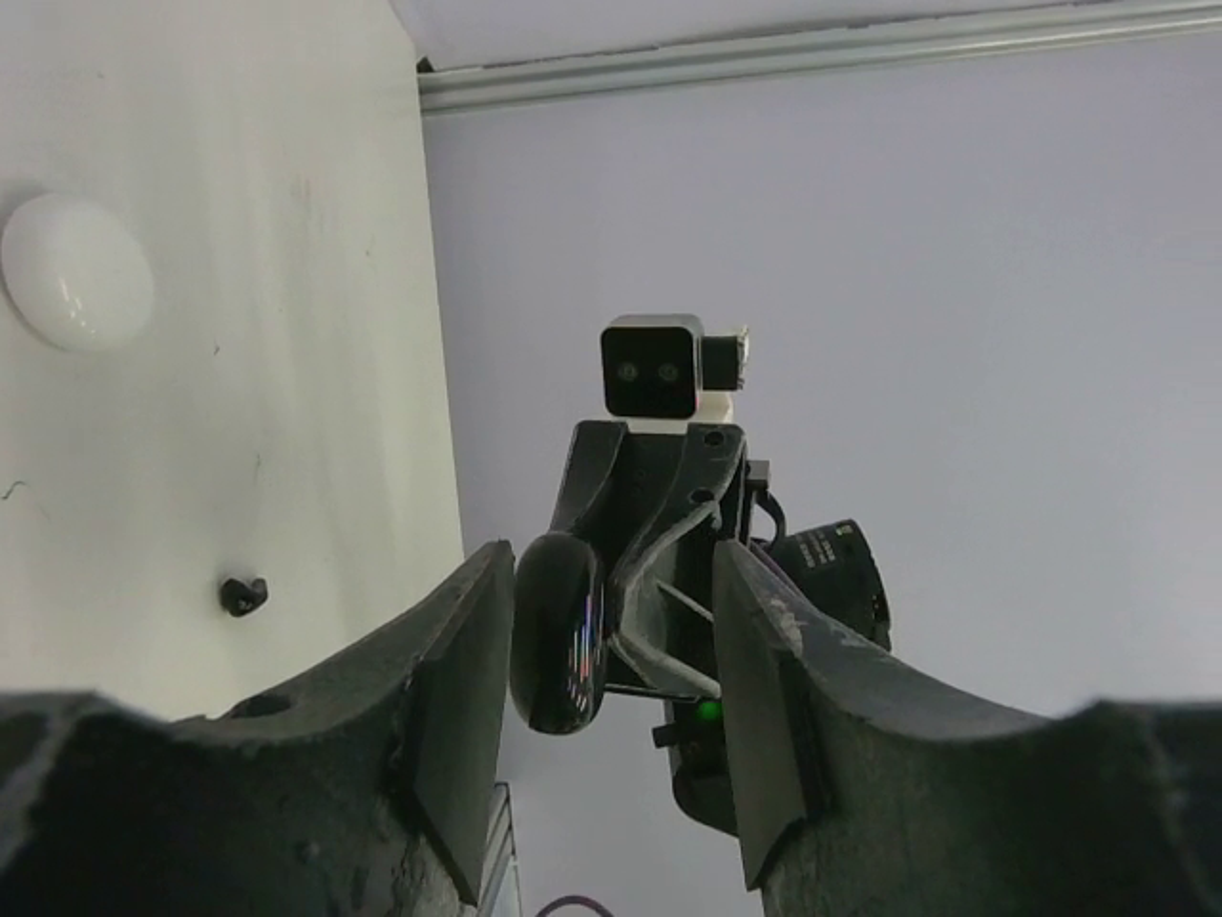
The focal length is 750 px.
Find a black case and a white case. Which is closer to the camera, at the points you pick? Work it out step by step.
Black case: pixel (560, 633), depth ≈ 16.6 cm
White case: pixel (77, 268), depth ≈ 22.3 cm
Comparison: 16.6 < 22.3
Answer: black case
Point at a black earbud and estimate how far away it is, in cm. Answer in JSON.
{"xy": [241, 595], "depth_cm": 31.1}
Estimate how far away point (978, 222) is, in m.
0.765
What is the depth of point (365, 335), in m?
0.510
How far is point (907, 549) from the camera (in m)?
0.778
